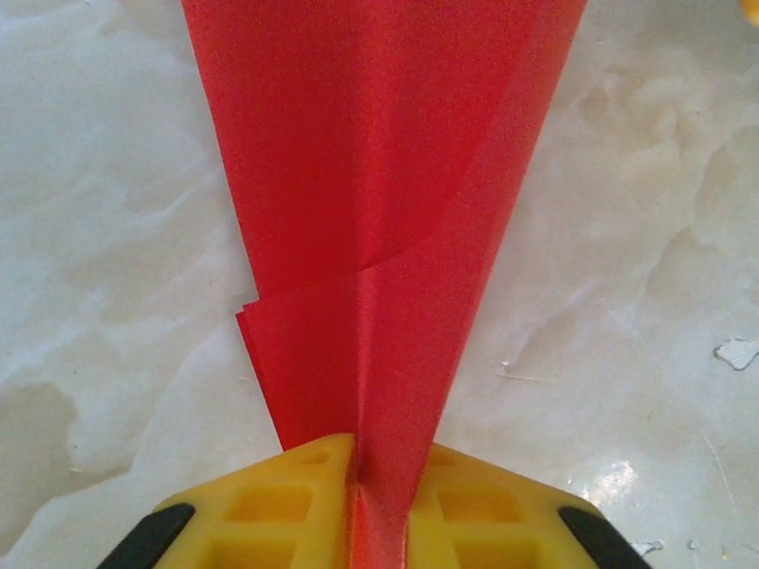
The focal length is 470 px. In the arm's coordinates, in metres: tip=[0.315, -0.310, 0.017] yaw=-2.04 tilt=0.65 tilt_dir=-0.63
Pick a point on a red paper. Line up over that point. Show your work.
Red paper: at (377, 123)
Where the gripper would land: (375, 458)
Gap right in the picture ≈ -0.001 m
Gap up in the picture ≈ 0.070 m
Picture right, in the arm's axes = (cos(yaw), sin(yaw)) = (cos(-2.04), sin(-2.04)) = (-0.452, -0.892)
Picture up, in the arm's axes = (-sin(yaw), cos(yaw)) = (0.892, -0.452)
Move = gap right × picture right + gap up × picture up = -0.001 × (-0.452, -0.892) + 0.070 × (0.892, -0.452) = (0.063, -0.031) m
Goal = tip + move = (0.315, -0.310) + (0.063, -0.031) = (0.378, -0.341) m
Distance to move = √(0.063² + (-0.031)²) = 0.070 m
Already lined up (within 0.02 m)? 0.070 ≥ 0.02, so no
